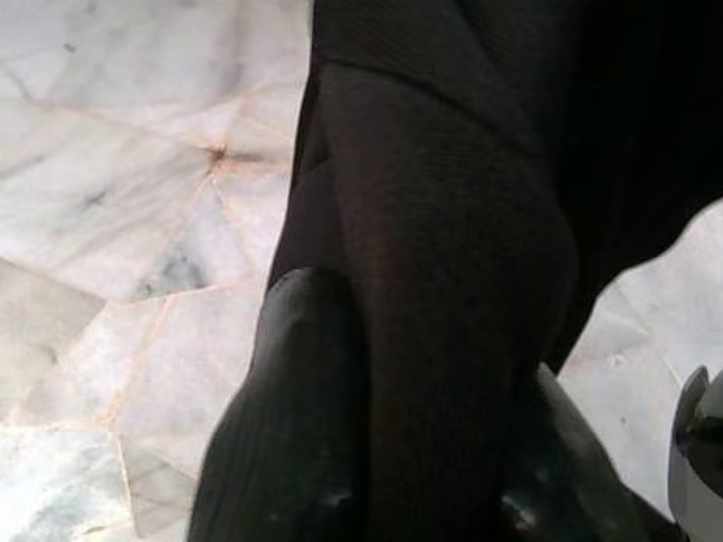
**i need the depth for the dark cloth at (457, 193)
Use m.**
0.061

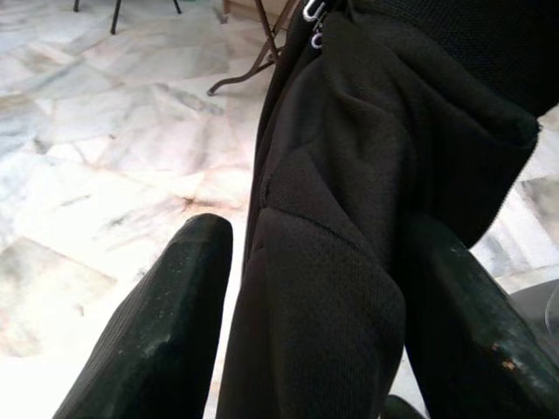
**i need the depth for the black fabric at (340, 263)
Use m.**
0.066

